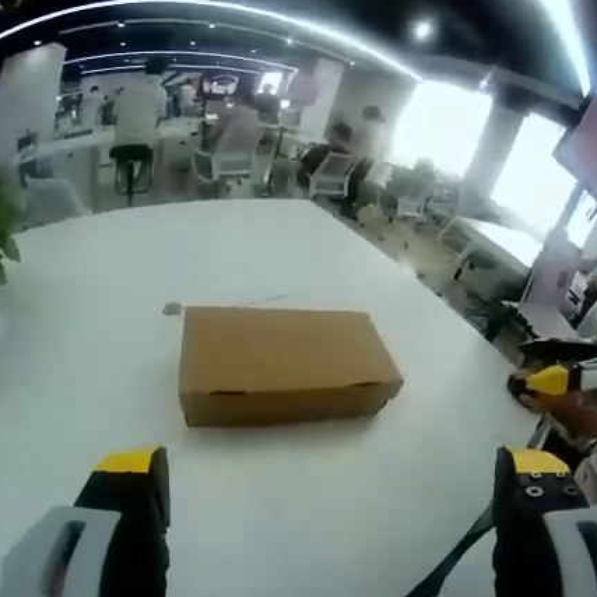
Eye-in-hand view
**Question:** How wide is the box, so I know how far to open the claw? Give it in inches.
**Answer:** 6

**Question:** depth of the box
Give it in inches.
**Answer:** 14

